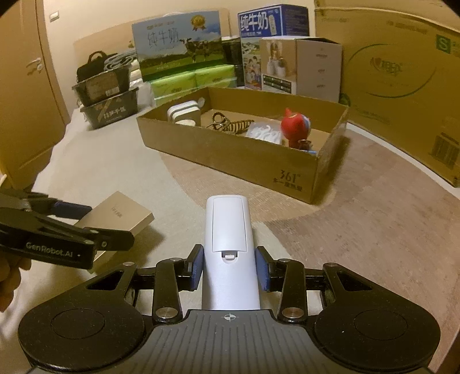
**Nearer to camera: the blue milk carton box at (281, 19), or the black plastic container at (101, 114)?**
The blue milk carton box.

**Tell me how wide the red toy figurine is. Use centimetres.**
4.3 cm.

